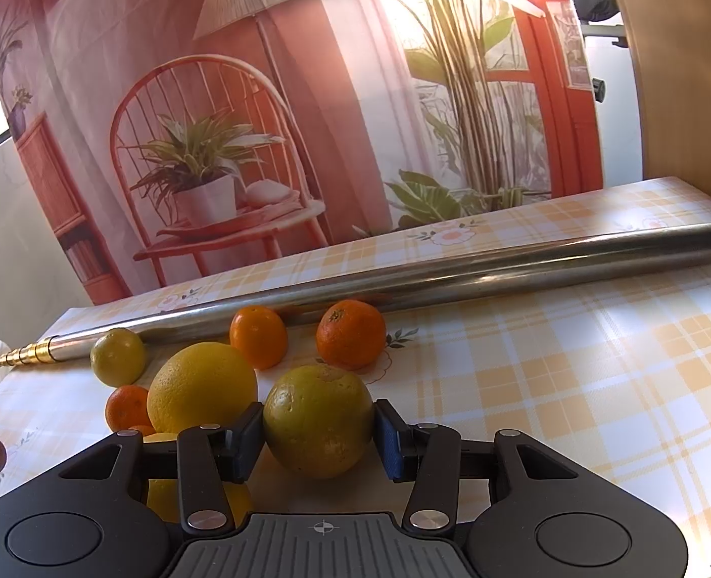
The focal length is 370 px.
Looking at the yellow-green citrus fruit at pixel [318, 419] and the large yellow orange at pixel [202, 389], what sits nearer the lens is the yellow-green citrus fruit.
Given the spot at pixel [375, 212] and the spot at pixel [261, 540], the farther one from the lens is the spot at pixel [375, 212].
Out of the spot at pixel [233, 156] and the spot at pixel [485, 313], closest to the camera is the spot at pixel [485, 313].
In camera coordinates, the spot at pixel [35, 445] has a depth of 214 mm.
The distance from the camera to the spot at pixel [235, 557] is 44 mm.
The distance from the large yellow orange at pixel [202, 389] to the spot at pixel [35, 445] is 221 mm.
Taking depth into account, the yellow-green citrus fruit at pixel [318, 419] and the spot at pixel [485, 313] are 141 mm apart.
